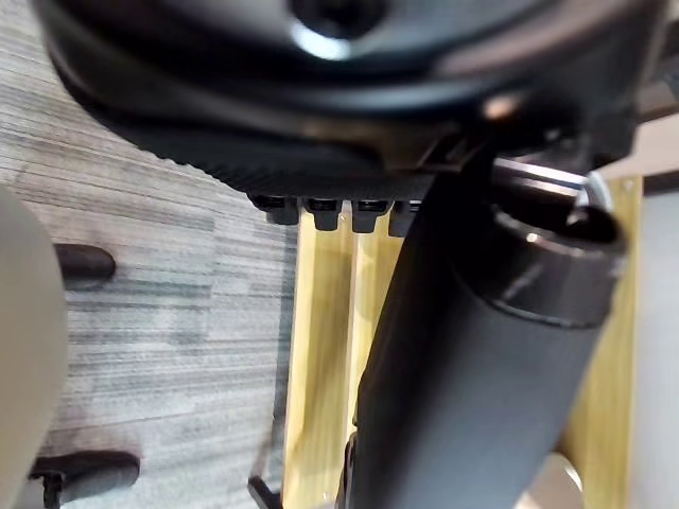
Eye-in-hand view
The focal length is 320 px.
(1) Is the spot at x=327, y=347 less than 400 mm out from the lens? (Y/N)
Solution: N
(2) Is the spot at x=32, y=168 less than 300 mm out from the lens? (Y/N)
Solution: N
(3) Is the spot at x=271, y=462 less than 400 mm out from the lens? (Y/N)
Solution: N
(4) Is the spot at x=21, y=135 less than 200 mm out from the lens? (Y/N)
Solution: N
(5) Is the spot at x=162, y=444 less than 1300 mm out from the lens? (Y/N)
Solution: Y
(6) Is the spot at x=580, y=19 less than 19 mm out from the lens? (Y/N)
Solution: N
